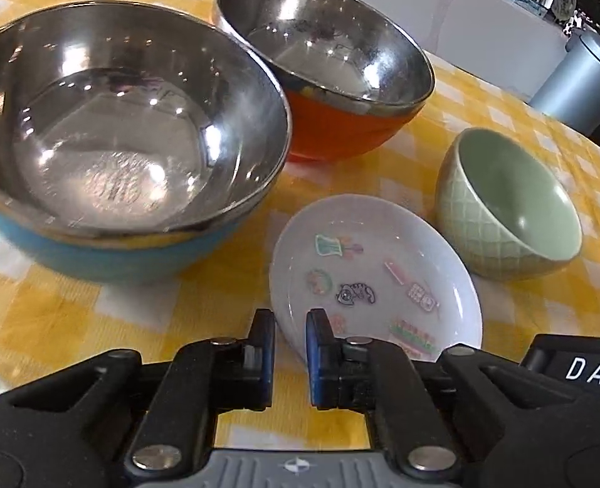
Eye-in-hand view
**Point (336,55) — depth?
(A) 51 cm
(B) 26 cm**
B

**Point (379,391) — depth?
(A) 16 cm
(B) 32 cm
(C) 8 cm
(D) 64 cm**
C

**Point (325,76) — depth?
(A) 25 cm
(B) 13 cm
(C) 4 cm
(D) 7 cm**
A

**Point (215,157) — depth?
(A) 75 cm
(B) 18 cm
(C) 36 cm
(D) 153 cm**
B

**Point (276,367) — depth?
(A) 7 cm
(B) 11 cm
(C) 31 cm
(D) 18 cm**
D

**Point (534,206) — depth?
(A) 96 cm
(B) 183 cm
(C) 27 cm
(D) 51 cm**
C

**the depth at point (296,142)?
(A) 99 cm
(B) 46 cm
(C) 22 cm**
C

